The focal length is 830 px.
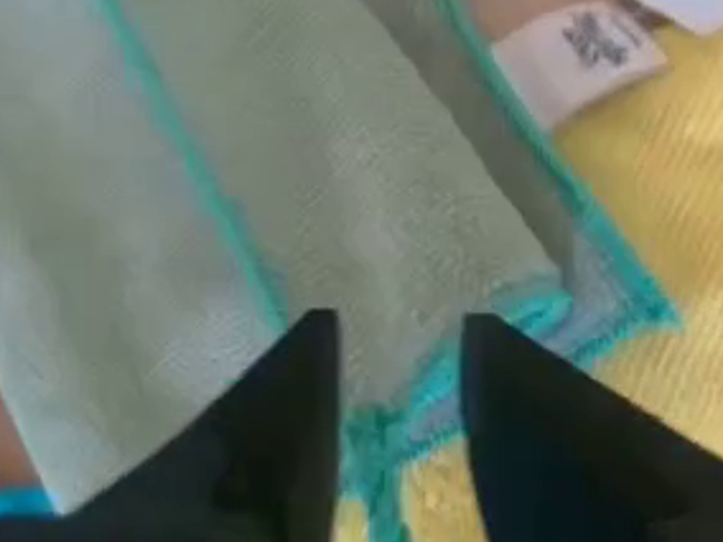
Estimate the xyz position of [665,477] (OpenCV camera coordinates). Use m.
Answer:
(0.024, 0.016, 0.068)

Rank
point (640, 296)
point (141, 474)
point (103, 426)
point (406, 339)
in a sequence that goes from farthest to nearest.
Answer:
point (103, 426), point (406, 339), point (640, 296), point (141, 474)

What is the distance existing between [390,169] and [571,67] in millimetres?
42

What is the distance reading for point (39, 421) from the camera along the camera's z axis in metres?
0.213

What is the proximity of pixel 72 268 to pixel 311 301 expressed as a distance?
0.226ft

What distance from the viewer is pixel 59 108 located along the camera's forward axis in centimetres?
21.3

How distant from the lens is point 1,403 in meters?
0.224

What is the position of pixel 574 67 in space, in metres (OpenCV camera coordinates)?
(0.042, -0.041, 0.166)

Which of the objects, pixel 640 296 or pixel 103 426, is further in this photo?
pixel 103 426

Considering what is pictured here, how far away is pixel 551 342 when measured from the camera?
16.5 centimetres

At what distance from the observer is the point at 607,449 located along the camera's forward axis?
2.85 inches

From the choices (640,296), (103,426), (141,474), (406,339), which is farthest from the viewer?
(103,426)

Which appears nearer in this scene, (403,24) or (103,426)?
(403,24)

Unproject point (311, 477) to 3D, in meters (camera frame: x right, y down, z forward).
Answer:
(-0.005, 0.022, 0.088)

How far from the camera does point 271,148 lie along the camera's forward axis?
0.188 metres

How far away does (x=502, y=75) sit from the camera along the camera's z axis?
0.171m

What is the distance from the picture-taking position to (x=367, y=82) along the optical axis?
0.585ft

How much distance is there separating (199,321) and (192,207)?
2.8cm

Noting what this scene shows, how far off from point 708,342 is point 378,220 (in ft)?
0.230

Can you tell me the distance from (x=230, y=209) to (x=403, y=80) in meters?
0.051

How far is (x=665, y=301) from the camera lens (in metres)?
0.157

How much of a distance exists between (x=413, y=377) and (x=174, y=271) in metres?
0.064

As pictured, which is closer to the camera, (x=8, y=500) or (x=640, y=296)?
(x=640, y=296)
